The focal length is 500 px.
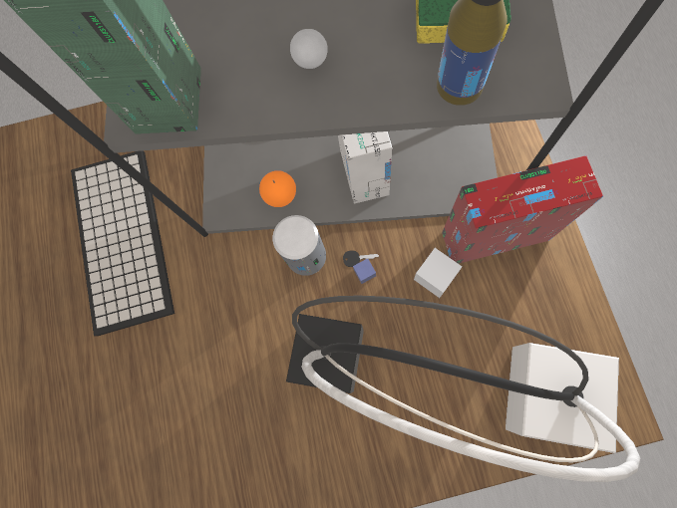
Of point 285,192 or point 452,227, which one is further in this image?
point 285,192

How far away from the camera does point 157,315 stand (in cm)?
81.5

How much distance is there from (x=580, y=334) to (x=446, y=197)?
0.978 ft

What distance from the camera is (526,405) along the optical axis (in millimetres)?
664

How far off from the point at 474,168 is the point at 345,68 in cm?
37.2

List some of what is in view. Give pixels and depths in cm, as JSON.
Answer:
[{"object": "can", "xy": [299, 244], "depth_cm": 71.3}, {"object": "bottle", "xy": [473, 35], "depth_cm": 41.7}, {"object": "keyboard", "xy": [121, 246], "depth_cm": 84.6}, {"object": "key", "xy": [355, 258], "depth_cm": 82.4}]

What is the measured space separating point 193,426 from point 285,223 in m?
0.346

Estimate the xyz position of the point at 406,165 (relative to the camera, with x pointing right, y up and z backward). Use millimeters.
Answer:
(115, 150, -845)

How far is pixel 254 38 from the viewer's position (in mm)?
558

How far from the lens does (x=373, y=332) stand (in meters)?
0.796

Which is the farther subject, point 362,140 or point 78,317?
point 78,317

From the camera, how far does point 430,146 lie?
850mm

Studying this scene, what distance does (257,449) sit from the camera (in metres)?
0.768

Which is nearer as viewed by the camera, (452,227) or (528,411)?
(528,411)

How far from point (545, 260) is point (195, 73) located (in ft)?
1.942

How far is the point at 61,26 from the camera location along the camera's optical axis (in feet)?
1.230

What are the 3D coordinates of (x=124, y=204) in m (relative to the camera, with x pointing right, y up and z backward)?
(-0.367, 0.085, -0.867)

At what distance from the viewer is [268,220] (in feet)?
2.756
